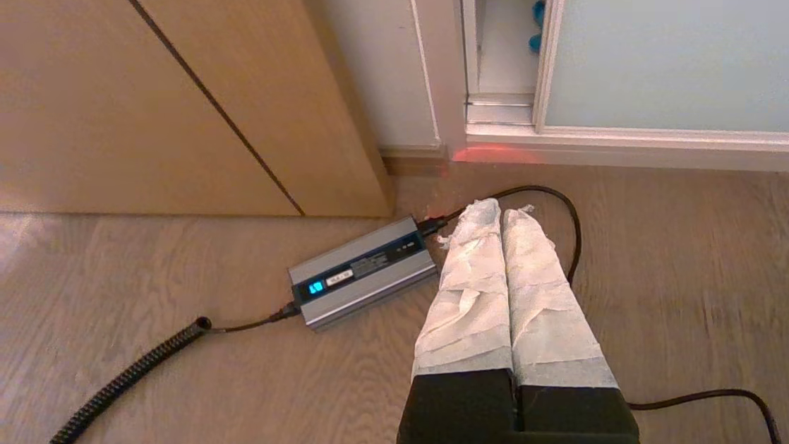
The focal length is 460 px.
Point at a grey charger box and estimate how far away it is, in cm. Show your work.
Position in the image: (356, 274)
Opposite edges: (296, 303), (425, 244)
Apparent span = √((425 - 296)² + (303 - 244)²) = 142 px
Real span ≈ 22.7 cm
Depth = focal length · real span / apparent span = 460 · 22.7 / 142 = 73.5 cm
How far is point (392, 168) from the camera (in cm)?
87.0
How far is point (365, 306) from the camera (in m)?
0.76
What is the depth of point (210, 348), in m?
0.77
